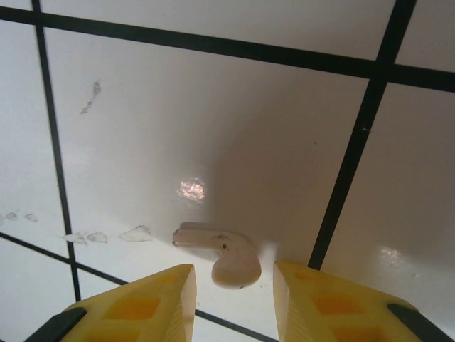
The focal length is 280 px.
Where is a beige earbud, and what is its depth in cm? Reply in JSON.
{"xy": [236, 270], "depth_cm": 8.3}
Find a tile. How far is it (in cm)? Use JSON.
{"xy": [30, 210], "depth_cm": 12.4}
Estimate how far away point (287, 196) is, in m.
0.082
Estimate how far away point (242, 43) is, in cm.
7.0
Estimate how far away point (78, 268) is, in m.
0.130
